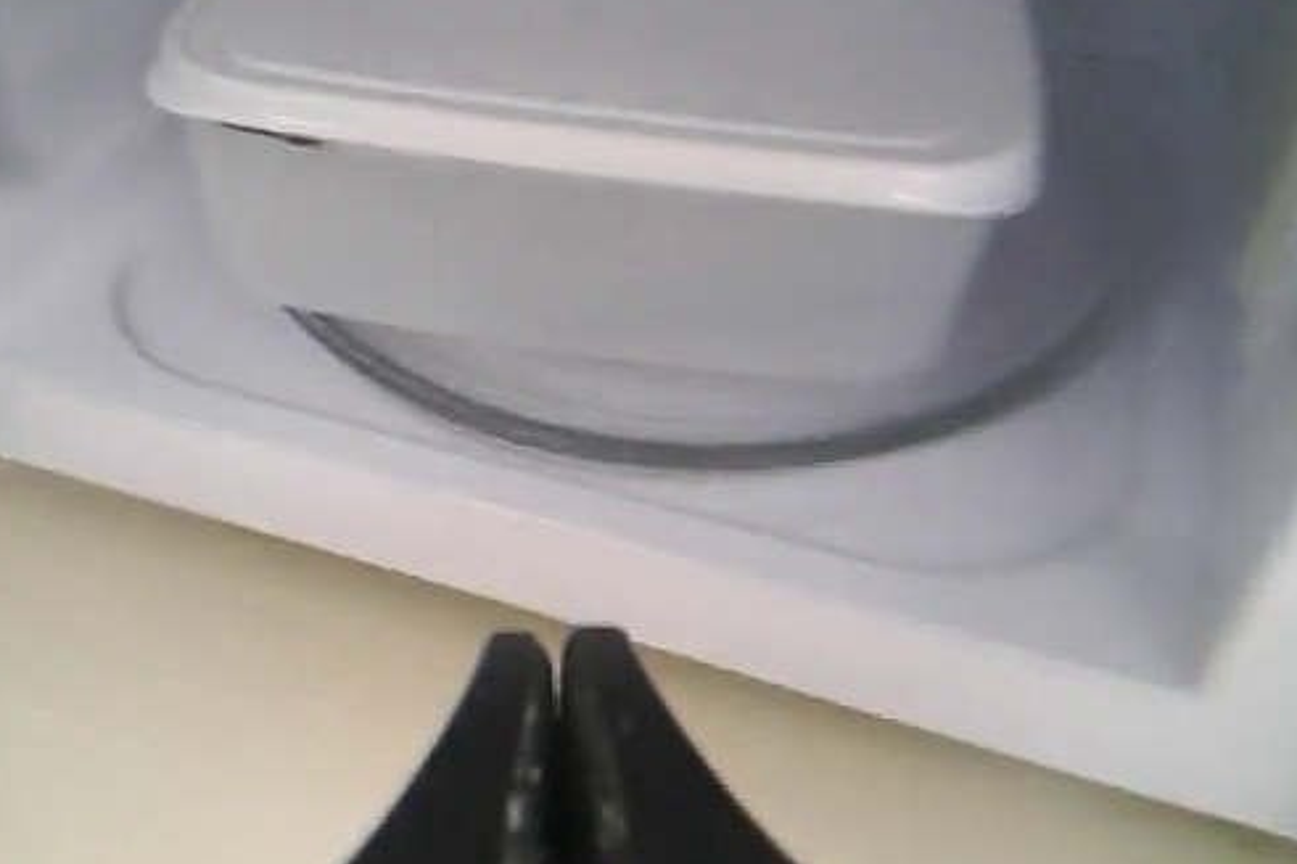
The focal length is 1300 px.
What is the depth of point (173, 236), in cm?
35.2
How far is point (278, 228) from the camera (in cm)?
30.0
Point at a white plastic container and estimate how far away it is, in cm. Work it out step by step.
Position in the image: (685, 125)
Opposite edges: (155, 71), (1038, 159)
Apparent size = √((1038 − 155)² + (159 − 71)²) = 887 px
Real size ≈ 18.1 cm
Distance = focal length × real size / apparent size = 1300 × 18.1 / 887 = 26.5 cm
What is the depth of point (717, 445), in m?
0.308
